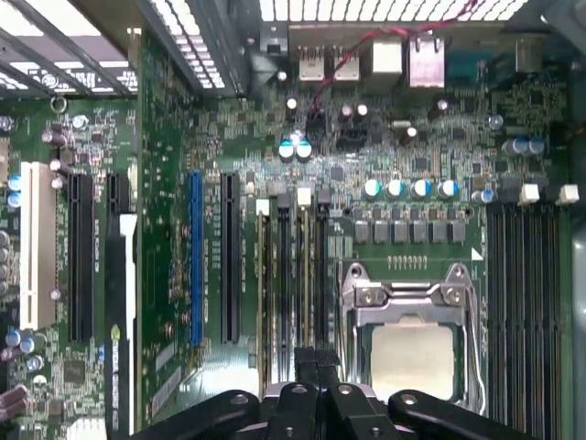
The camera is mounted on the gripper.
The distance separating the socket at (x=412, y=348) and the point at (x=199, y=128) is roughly 16 cm.
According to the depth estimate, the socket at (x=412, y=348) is 19 cm from the camera.
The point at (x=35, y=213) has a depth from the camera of 18 cm.
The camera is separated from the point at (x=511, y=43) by 18 cm.
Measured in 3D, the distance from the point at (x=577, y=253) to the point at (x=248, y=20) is 21 cm.
